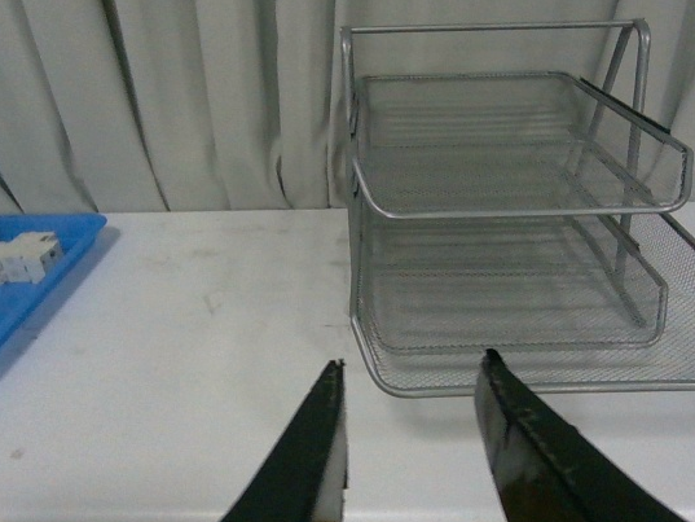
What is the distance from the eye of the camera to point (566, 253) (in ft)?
2.050

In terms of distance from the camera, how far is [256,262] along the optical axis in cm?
63.9

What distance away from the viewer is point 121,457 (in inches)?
15.76

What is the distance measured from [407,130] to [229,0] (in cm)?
26.8

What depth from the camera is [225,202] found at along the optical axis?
2.470 feet

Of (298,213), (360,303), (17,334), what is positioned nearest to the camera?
(360,303)

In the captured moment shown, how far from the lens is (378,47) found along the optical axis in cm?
64.1

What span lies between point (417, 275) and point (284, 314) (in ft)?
0.530

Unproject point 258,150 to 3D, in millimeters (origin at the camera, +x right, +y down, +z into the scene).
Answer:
(-119, -147, 687)

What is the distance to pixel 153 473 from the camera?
0.388 meters

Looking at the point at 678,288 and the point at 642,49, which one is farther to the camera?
the point at 642,49

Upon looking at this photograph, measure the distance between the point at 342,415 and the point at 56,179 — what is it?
78.3 cm

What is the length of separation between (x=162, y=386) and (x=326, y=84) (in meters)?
0.396

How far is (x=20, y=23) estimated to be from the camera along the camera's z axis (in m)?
0.593

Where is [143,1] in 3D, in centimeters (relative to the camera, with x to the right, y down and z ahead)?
(-23.6, -29.9, 58.4)

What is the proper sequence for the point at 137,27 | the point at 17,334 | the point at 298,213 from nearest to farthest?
1. the point at 17,334
2. the point at 137,27
3. the point at 298,213

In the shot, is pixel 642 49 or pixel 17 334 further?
pixel 17 334

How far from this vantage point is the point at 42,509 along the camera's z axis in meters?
0.364

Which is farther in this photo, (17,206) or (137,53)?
(17,206)

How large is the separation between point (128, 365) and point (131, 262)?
0.198 meters

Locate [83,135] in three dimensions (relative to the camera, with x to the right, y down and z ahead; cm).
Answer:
(-35.6, -16.9, 68.6)

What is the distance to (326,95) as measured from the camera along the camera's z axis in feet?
2.096

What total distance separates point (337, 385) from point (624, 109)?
20.30 inches
